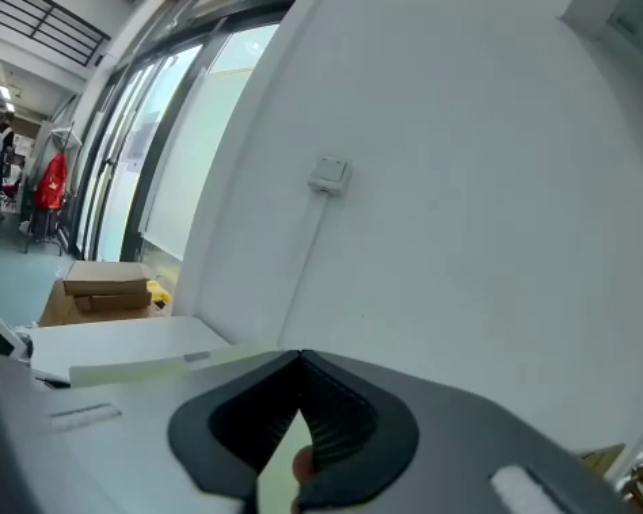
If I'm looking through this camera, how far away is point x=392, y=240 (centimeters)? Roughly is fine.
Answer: Maybe 45 cm.
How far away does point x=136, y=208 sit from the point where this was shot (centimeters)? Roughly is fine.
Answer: 102 cm.
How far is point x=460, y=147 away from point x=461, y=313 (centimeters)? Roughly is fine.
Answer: Estimated: 38 cm.
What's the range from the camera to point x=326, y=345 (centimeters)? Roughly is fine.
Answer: 48 cm, roughly.
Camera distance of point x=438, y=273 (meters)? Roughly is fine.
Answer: Roughly 0.42 m.
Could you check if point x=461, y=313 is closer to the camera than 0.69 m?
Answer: Yes.
